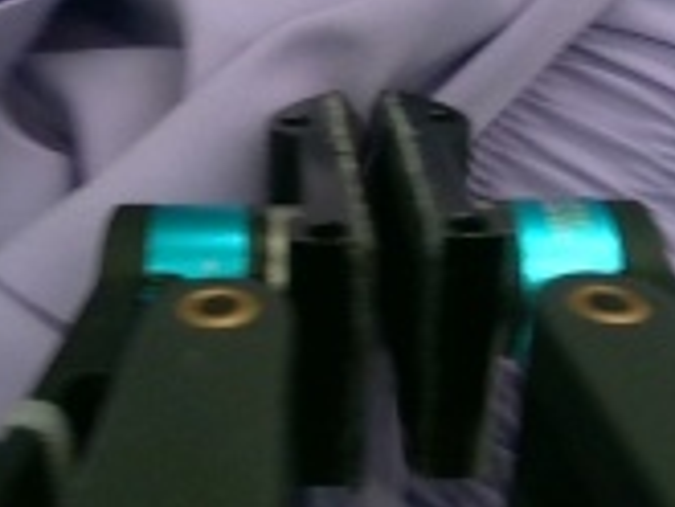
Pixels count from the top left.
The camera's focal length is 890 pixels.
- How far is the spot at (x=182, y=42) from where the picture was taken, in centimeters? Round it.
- I'd say 14 centimeters.
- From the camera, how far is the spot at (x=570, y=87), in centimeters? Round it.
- 13 centimeters or so.
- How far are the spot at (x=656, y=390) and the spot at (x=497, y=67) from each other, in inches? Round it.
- They're about 3 inches apart.
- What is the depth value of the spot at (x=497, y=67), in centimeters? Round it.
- Its depth is about 13 centimeters.
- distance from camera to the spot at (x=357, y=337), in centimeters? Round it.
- It's about 9 centimeters away.
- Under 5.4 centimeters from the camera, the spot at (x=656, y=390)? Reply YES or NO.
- NO
